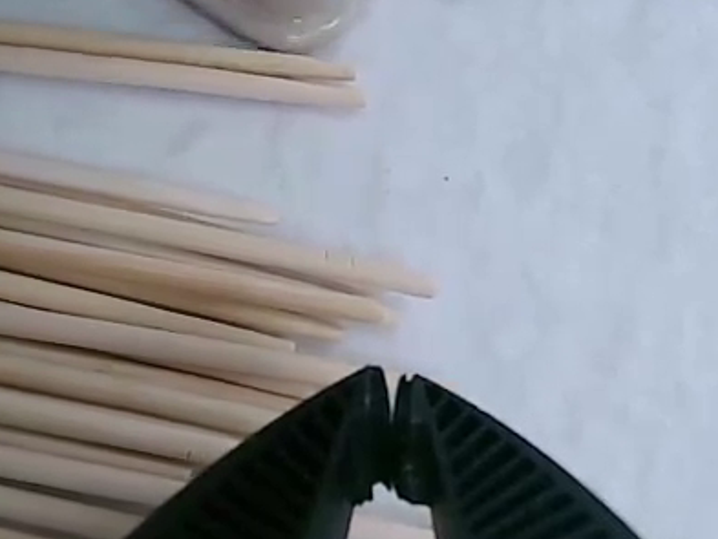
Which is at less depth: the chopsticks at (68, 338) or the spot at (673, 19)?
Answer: chopsticks at (68, 338)
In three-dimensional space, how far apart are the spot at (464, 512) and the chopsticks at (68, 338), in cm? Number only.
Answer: 9.4
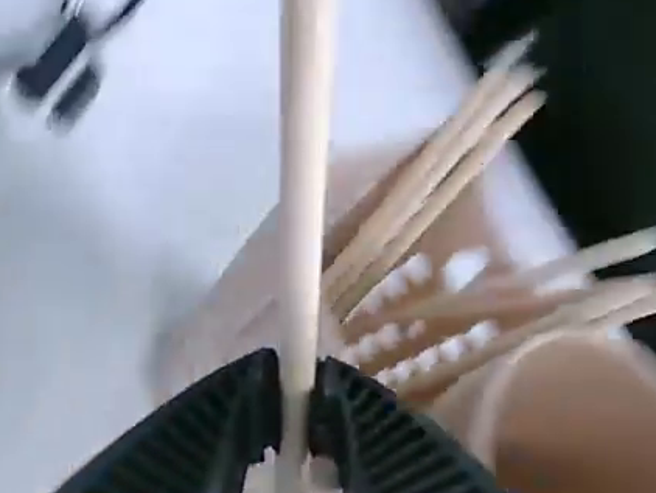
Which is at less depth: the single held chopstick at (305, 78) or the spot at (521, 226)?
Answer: single held chopstick at (305, 78)
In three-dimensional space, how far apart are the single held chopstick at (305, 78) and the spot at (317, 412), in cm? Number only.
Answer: 5.9
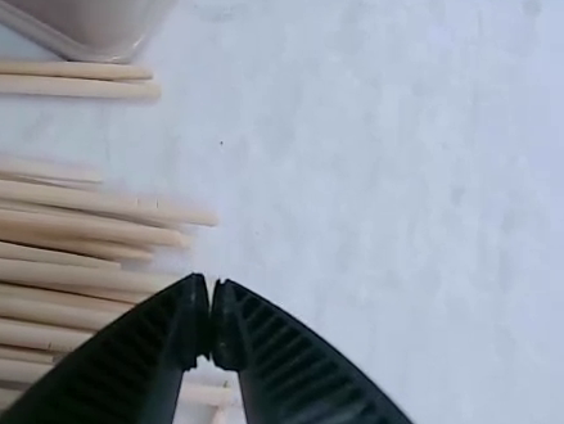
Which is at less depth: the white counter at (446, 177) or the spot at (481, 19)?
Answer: white counter at (446, 177)
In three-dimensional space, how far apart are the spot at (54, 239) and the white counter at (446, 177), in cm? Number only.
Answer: 13.1
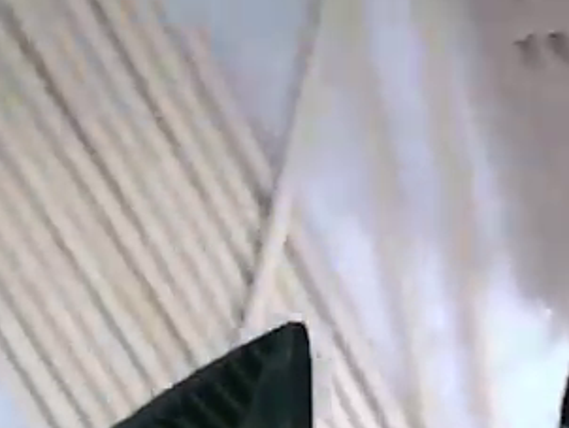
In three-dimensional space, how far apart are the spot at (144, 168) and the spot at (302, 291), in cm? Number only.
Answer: 5.1
